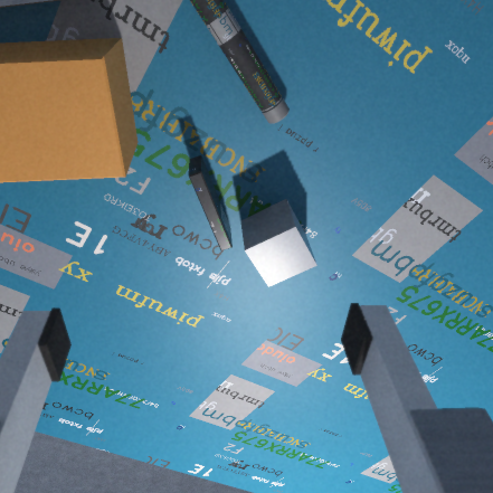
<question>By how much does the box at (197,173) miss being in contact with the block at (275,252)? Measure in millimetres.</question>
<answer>8</answer>
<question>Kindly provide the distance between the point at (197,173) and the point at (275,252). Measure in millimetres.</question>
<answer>71</answer>
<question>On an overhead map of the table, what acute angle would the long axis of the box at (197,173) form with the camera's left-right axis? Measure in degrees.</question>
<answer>73</answer>
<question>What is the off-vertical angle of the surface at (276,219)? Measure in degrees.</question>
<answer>0</answer>
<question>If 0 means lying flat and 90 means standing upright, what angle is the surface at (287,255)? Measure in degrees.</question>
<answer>0</answer>
